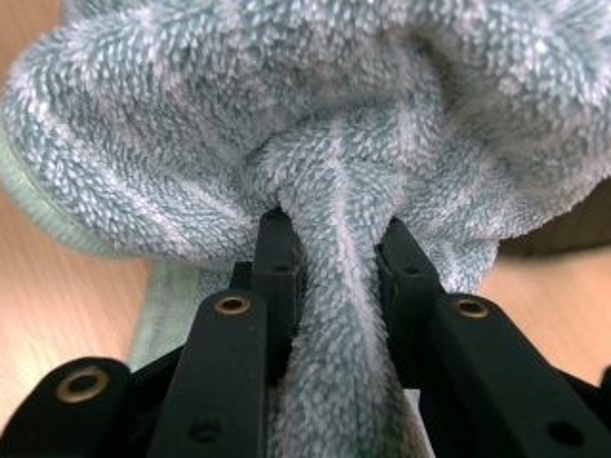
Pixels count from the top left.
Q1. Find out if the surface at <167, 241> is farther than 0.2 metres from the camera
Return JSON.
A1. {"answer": false}

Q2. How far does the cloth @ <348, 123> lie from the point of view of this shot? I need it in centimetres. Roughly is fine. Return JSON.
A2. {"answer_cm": 10}

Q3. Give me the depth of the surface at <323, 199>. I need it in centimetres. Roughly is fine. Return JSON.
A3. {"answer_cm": 9}

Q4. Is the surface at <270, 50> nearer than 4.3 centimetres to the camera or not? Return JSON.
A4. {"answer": false}

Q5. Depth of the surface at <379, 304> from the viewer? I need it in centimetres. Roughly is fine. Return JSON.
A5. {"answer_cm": 8}

